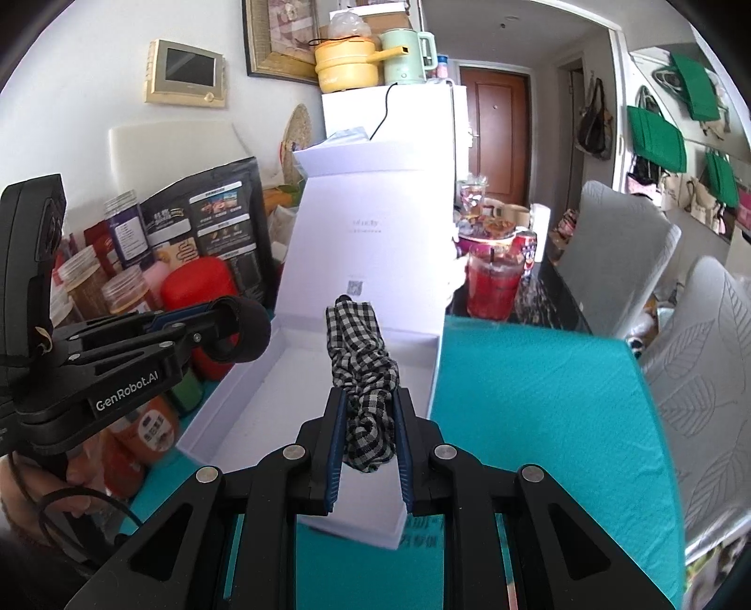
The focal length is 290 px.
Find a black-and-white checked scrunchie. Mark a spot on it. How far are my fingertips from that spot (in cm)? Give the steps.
Where the fingertips would meet: at (371, 400), depth ≈ 12.9 cm
Black-and-white checked scrunchie: at (364, 369), depth ≈ 12.7 cm
Forward = object depth − fingertip depth = 12.7 − 12.9 = -0.2 cm
Right of the fingertips ≈ -0.3 cm
Down from the fingertips ≈ -1.5 cm
Total distance = √(forward² + right² + down²) = √((-0.2)² + (-0.3)² + (-1.5)²) = 1.5 cm
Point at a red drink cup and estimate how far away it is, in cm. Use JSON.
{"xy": [494, 270], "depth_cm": 36.4}
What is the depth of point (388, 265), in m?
0.346
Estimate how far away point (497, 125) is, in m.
2.779
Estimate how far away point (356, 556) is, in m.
0.186
